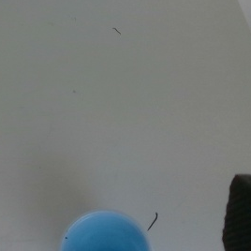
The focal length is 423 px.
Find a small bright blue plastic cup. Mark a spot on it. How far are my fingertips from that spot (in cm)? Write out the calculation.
Where the fingertips would meet: pixel (100, 201), depth ~ 11.9 cm
Small bright blue plastic cup: pixel (104, 236), depth ~ 36.3 cm
Forward = object depth - fingertip depth = 36.3 - 11.9 = 24.4 cm
Right of the fingertips ~ 1.7 cm
Down from the fingertips ~ 9.4 cm
Total distance = sqrt(forward**2 + right**2 + down**2) = sqrt(24.4**2 + 1.7**2 + 9.4**2) = 26.2 cm
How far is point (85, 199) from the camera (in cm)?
42.4
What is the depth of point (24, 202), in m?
0.429
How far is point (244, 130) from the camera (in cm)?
45.1
